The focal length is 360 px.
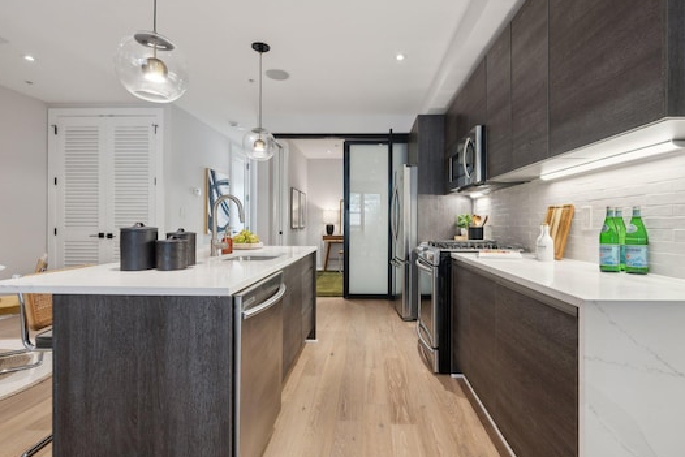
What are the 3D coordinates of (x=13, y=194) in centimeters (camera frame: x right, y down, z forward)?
(-379, -40, 429)

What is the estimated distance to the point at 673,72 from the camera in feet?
3.27

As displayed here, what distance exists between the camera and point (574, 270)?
5.44ft

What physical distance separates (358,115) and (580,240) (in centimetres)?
347

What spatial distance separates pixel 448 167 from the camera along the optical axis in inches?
149

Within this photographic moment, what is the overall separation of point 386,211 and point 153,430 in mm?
4239

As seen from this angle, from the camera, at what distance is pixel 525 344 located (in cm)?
141

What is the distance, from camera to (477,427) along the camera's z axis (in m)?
1.91

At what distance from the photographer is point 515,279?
1.48 metres

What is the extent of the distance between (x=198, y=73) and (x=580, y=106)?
11.4 feet

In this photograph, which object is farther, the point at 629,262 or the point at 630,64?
the point at 629,262

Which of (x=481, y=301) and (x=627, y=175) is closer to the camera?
(x=627, y=175)

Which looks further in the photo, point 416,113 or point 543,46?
point 416,113

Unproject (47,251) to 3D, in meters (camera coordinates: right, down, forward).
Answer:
(-3.75, 0.29, 4.73)

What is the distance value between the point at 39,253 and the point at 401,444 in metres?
5.06

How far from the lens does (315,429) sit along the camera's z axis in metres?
1.93

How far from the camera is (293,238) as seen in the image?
7.19 metres

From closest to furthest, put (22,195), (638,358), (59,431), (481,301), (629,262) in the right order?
(638,358) → (59,431) → (629,262) → (481,301) → (22,195)

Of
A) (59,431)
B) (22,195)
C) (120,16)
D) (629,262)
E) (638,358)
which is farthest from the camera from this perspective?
(22,195)

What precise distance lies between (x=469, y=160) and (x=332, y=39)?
1.49 meters

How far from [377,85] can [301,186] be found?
13.6 feet

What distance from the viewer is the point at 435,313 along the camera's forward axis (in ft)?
8.52

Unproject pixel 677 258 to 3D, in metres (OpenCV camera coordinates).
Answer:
(1.32, 0.12, 1.36)
